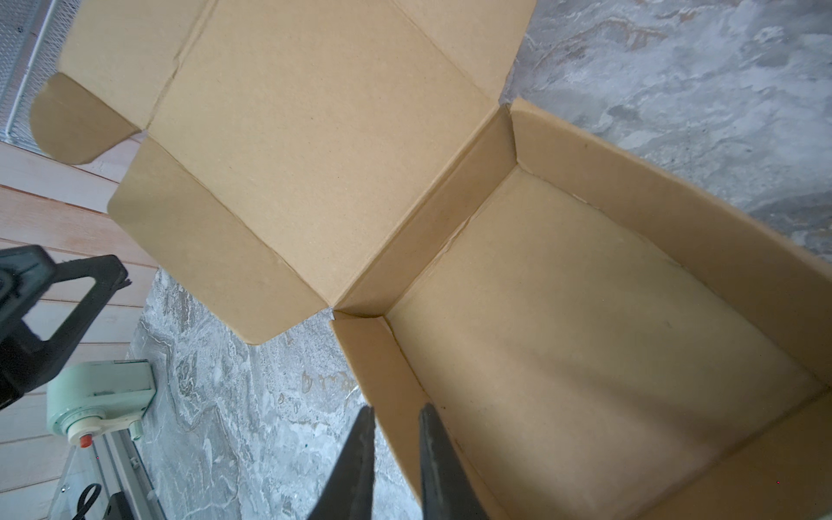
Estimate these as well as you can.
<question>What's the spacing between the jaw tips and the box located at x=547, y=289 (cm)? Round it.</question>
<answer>11</answer>
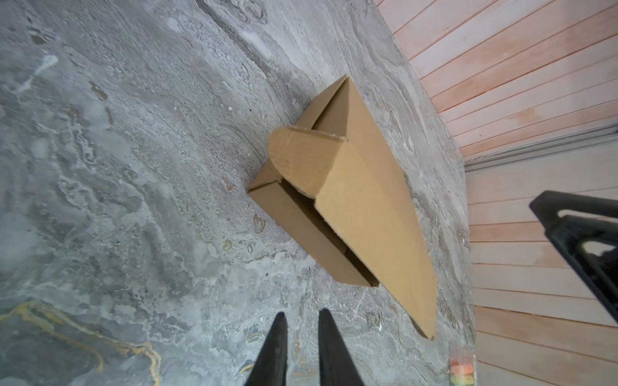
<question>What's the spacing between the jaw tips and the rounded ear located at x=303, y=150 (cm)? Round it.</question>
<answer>8</answer>
